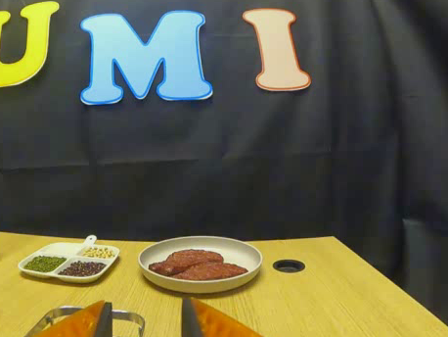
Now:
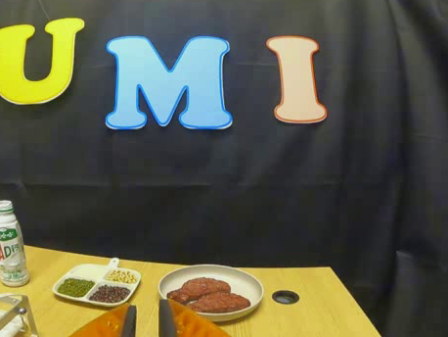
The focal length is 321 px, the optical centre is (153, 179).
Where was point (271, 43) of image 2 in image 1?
[247, 15]
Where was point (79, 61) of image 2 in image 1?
[54, 41]
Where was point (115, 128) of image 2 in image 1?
[91, 104]
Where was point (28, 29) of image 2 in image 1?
[4, 15]
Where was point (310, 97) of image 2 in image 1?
[292, 65]
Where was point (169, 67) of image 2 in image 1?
[145, 40]
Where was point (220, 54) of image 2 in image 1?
[196, 26]
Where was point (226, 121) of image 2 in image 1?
[206, 92]
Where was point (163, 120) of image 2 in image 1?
[141, 92]
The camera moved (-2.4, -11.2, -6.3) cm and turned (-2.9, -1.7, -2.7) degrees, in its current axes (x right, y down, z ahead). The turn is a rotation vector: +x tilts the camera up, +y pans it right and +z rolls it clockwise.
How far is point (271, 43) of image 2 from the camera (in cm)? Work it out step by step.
Match in image 1: (247, 15)
Lens distortion: too large to triangulate
Depth by eye ≈ 80.4 cm
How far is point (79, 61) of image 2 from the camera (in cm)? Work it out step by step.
Match in image 1: (54, 41)
Lens distortion: too large to triangulate
Depth by eye ≈ 84.5 cm
